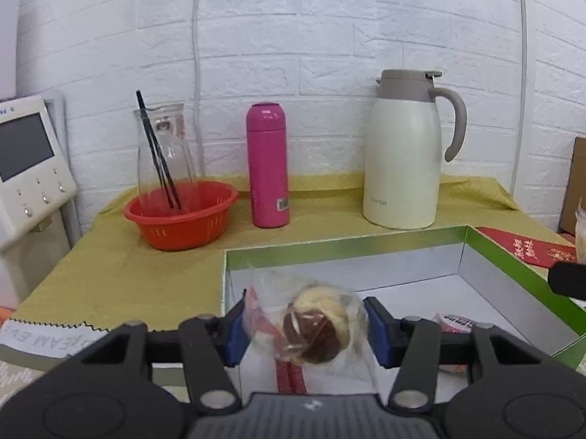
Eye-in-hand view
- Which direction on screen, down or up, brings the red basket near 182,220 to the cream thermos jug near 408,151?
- up
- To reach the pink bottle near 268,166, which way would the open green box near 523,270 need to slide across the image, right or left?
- left
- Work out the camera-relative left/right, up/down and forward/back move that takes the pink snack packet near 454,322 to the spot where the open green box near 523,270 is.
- 9.0 cm right, then 3.6 cm up, then 2.9 cm forward
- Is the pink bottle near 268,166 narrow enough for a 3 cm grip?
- no
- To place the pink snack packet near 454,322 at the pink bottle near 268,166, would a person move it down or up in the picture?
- up
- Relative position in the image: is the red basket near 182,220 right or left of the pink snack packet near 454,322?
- left
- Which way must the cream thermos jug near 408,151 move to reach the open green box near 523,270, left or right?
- right
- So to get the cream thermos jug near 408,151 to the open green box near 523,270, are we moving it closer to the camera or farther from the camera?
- closer
